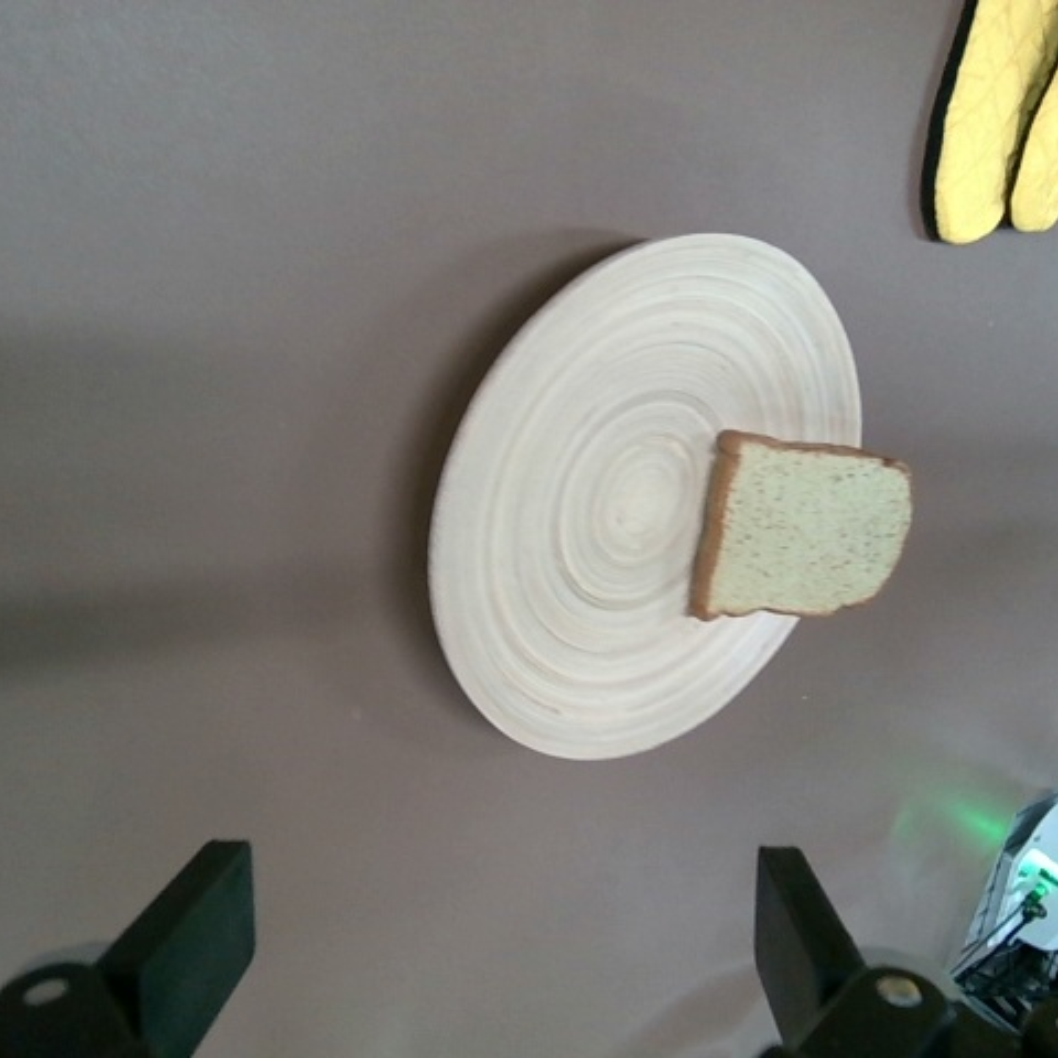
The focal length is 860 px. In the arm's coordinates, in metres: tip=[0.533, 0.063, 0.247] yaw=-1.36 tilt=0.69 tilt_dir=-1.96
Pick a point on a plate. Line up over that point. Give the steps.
Plate: at (684, 340)
Going straight down, the gripper lands at: (196, 479)
Gap right in the picture ≈ 0.251 m
Gap up in the picture ≈ 0.022 m
Picture right, in the arm's axes = (cos(yaw), sin(yaw)) = (cos(-1.36), sin(-1.36)) = (0.209, -0.978)
Picture up, in the arm's axes = (-sin(yaw), cos(yaw)) = (0.978, 0.209)
Move = gap right · picture right + gap up · picture up = 0.251 · (0.209, -0.978) + 0.022 · (0.978, 0.209) = (0.074, -0.241) m
Goal = tip + move = (0.533, 0.063) + (0.074, -0.241) = (0.607, -0.178) m
Distance to move = √(0.074² + (-0.241)²) = 0.252 m
Lined up before moving (within 0.02 m)? 0.252 ≥ 0.02, so no
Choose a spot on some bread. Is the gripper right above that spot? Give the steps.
Bread: at (807, 519)
Going straight down, the gripper lands at: (196, 479)
Gap right in the picture ≈ 0.331 m
Gap up in the picture ≈ -0.094 m
Picture right, in the arm's axes = (cos(yaw), sin(yaw)) = (cos(-1.36), sin(-1.36)) = (0.209, -0.978)
Picture up, in the arm's axes = (-sin(yaw), cos(yaw)) = (0.978, 0.209)
Move = gap right · picture right + gap up · picture up = 0.331 · (0.209, -0.978) + (-0.094) · (0.978, 0.209) = (-0.023, -0.343) m
Goal = tip + move = (0.533, 0.063) + (-0.023, -0.343) = (0.510, -0.280) m
Distance to move = √((-0.023)² + (-0.343)²) = 0.344 m
Lined up (within 0.02 m)? 0.344 ≥ 0.02, so no
